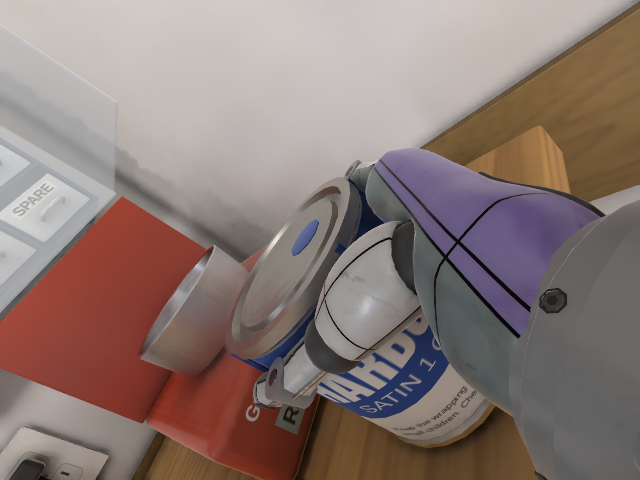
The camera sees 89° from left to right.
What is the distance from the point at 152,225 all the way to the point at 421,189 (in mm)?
475

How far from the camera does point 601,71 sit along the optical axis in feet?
0.896

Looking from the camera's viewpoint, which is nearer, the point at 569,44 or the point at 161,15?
the point at 569,44

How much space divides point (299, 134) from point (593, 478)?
1.434 ft

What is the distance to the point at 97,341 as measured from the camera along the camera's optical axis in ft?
1.301

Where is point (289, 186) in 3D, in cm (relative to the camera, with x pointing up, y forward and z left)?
(8.6, 52.2, 4.9)

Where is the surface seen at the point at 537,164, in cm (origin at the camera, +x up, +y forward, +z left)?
(5.8, 24.8, -16.6)

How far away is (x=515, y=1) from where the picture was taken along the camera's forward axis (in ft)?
0.870

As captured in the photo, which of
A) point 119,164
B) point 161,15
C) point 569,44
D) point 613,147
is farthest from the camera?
point 119,164

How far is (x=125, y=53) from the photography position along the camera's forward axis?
0.423 m

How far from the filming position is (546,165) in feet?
0.796

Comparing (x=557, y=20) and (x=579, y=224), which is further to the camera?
(x=557, y=20)

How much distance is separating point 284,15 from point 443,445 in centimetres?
38.4

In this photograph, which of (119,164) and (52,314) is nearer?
(52,314)

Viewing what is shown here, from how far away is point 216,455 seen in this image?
225 millimetres

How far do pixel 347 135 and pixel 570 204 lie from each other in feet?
1.215

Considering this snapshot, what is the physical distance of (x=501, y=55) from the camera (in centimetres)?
29.7

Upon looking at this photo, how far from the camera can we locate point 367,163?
167mm

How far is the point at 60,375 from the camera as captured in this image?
1.204 ft

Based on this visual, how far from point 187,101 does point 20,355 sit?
0.363 m

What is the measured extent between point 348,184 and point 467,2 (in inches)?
9.38

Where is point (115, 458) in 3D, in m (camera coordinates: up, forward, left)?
(-0.346, 0.514, 0.324)

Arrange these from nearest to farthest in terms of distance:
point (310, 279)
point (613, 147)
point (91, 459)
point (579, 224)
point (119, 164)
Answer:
point (579, 224), point (310, 279), point (613, 147), point (91, 459), point (119, 164)
